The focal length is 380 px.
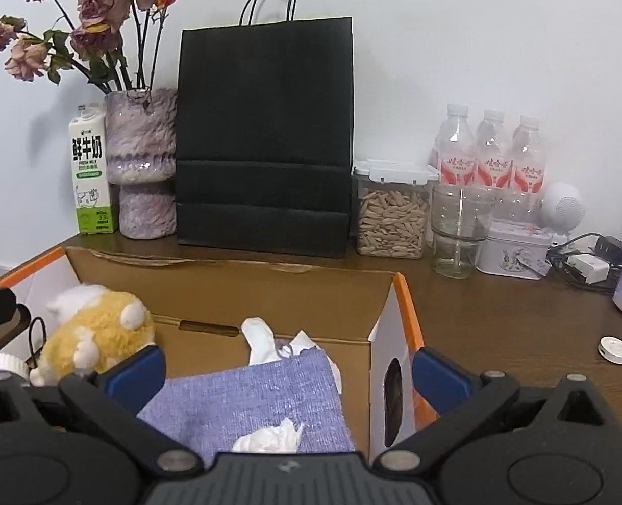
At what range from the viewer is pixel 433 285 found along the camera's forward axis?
1.483 ft

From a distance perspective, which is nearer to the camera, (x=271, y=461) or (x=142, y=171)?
(x=271, y=461)

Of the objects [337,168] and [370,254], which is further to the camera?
[370,254]

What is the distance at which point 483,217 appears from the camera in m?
0.48

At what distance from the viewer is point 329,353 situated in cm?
31.2

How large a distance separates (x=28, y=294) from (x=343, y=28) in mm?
464

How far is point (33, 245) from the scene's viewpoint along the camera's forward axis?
763 mm

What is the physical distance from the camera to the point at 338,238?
51.8 centimetres

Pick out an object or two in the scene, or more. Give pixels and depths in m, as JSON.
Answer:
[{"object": "seed jar", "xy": [392, 218], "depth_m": 0.509}, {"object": "crumpled white tissue", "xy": [269, 440], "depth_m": 0.188}, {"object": "black paper bag", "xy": [264, 135], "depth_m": 0.495}, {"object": "milk carton", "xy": [91, 177], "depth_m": 0.567}, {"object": "orange-rimmed cardboard box", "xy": [407, 299], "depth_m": 0.256}, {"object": "purple cloth", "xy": [248, 396], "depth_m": 0.235}]

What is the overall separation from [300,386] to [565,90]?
62.7 centimetres

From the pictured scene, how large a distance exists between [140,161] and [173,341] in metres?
0.33

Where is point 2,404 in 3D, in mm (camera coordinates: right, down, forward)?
(-72, 36, 62)

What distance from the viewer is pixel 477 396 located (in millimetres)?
78

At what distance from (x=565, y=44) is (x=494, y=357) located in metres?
0.55

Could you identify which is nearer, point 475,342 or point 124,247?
point 475,342

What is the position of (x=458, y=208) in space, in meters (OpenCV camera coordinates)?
(0.198, -0.059, 0.481)

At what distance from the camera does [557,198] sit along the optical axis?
506mm

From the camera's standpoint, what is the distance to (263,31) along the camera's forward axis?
451mm
